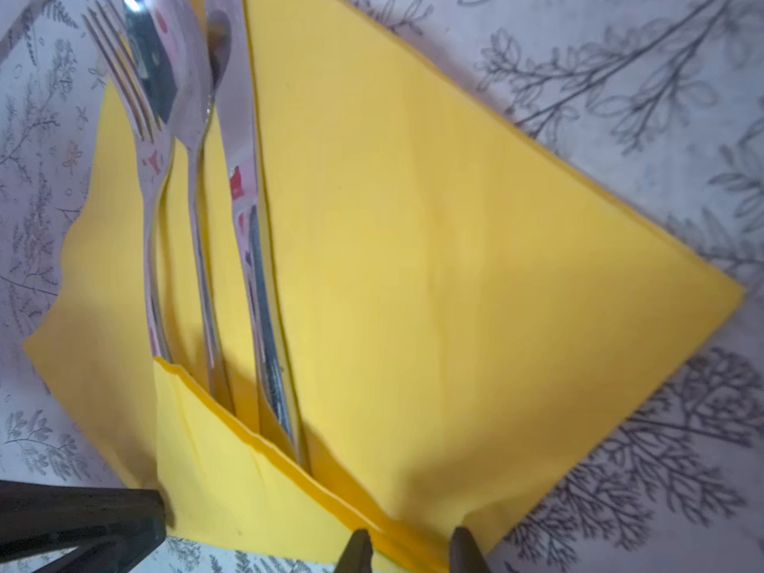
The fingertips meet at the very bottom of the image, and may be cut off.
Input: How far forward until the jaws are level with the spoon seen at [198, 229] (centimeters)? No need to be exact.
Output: About 7 cm.
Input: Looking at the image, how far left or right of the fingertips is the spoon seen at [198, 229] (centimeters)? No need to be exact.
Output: 7 cm to the left, approximately.
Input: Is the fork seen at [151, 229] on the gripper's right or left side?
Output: The fork seen at [151, 229]? left.
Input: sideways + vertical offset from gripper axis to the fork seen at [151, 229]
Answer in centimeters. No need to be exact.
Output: You'd move 9 cm to the left and 5 cm up.
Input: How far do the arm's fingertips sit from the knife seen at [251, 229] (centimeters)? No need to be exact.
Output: That's about 10 cm.
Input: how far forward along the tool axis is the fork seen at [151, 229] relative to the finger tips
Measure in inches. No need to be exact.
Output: 3 in.
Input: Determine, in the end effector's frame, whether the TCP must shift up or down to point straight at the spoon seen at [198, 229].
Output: It's up.
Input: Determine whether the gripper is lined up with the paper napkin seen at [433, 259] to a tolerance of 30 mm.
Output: No.
